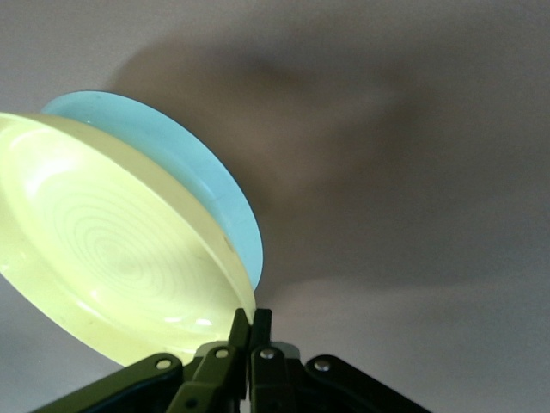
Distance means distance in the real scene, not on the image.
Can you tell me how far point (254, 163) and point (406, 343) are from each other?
0.145 meters

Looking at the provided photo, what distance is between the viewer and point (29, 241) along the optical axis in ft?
0.652

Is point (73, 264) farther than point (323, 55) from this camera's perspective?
Yes

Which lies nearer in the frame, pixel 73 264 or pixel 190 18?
pixel 190 18

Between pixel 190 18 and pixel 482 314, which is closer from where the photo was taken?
pixel 190 18

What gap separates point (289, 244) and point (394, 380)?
0.126 meters

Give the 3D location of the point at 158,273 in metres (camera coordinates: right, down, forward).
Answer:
(-0.065, 0.036, 0.181)

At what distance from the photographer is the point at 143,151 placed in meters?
0.169

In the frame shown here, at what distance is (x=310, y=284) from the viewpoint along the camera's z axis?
20.7 centimetres

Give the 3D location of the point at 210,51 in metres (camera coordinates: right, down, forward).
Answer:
(-0.031, -0.072, 0.151)

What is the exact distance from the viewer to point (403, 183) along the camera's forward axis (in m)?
0.154

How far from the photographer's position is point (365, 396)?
0.309ft

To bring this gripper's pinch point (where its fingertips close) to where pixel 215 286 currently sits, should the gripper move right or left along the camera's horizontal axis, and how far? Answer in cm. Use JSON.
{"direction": "left", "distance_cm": 2.1}

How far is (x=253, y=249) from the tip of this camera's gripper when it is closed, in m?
0.047

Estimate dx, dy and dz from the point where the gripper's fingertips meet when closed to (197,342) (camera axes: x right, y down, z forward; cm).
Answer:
(-3.7, 2.1, 3.6)

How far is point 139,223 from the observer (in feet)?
0.532

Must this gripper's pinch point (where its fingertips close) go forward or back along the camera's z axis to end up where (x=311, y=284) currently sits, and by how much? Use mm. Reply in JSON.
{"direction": "forward", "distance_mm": 43}

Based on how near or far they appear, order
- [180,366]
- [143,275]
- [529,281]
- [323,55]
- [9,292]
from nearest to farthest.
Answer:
[180,366], [323,55], [529,281], [143,275], [9,292]

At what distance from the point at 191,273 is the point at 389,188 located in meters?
0.107

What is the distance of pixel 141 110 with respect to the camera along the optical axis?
171mm

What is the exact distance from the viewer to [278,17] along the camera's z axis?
135mm

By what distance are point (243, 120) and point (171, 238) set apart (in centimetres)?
6.7

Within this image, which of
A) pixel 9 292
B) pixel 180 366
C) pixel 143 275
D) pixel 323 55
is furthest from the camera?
pixel 9 292

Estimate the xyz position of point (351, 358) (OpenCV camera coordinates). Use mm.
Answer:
(52, 104, 230)

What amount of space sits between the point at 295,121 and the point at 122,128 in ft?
0.299

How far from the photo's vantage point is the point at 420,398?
0.228 m
